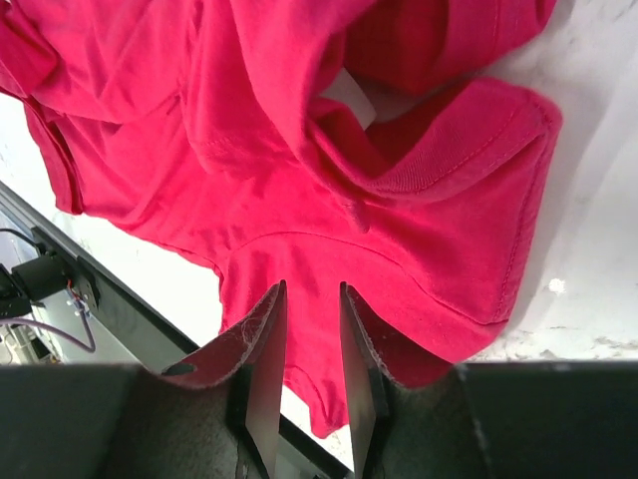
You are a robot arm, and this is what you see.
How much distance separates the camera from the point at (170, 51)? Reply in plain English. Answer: Looking through the camera, the point at (170, 51) is about 219 mm away.
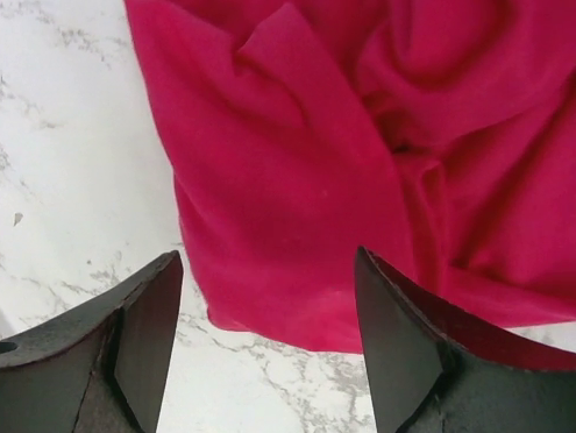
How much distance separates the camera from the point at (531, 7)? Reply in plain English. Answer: Looking through the camera, the point at (531, 7) is about 139 mm away.
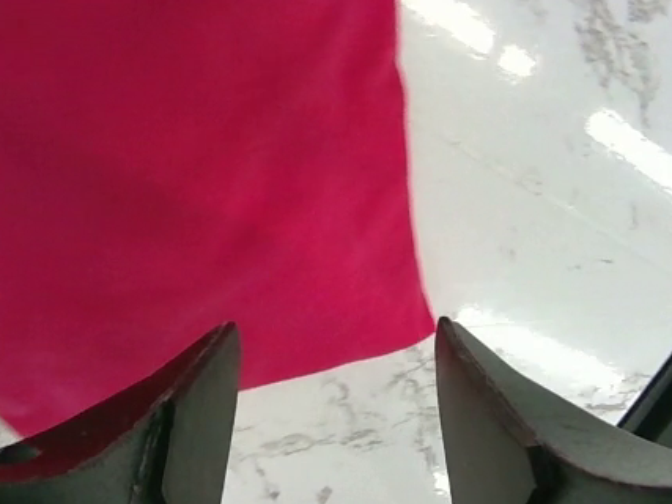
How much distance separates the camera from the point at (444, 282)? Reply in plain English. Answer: Looking through the camera, the point at (444, 282) is about 258 mm away.
